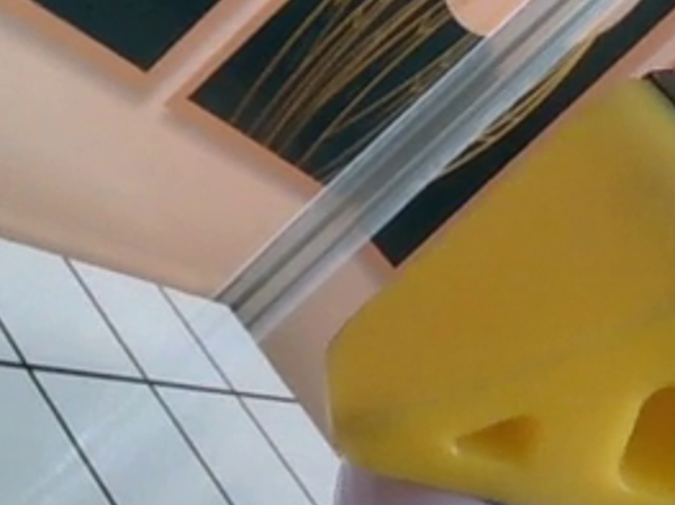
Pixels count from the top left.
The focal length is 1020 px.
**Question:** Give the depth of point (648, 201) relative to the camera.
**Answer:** 76 millimetres or so.

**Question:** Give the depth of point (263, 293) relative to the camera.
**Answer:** 837 millimetres or so.

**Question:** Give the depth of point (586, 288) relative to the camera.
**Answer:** 74 millimetres or so.

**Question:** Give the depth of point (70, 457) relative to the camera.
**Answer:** 457 millimetres or so.

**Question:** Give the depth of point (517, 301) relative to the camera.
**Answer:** 78 millimetres or so.

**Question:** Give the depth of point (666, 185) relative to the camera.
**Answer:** 76 millimetres or so.

